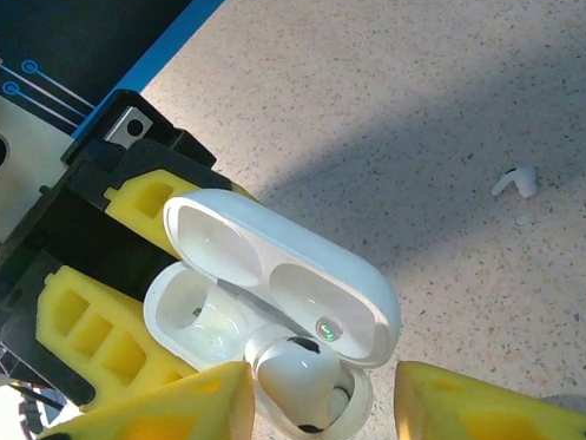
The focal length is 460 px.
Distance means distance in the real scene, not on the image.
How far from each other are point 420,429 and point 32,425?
52.8 cm

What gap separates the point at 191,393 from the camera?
0.08 metres

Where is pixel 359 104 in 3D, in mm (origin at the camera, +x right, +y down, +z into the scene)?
(61, -106, 419)

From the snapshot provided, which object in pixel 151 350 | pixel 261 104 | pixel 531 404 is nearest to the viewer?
pixel 531 404

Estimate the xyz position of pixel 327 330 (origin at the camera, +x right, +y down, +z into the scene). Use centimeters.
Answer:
(0.8, 2.6, 11.0)

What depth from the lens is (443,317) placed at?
0.32 meters

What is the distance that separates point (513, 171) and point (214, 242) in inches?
10.59

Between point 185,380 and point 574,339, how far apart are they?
0.28 metres

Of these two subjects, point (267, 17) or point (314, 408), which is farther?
point (267, 17)

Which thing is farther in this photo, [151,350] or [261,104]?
[261,104]

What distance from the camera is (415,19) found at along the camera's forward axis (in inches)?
16.56

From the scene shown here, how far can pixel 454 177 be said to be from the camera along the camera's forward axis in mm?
349

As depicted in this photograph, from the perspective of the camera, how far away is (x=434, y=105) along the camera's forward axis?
14.94 inches

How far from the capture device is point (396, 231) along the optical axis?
358 millimetres

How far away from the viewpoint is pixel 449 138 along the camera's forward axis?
362 millimetres

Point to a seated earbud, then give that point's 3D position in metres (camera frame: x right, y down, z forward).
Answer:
(297, 380), at (0.001, 0.035, 0.102)

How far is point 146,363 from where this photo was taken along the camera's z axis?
0.410ft

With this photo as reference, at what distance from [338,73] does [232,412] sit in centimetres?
41.2
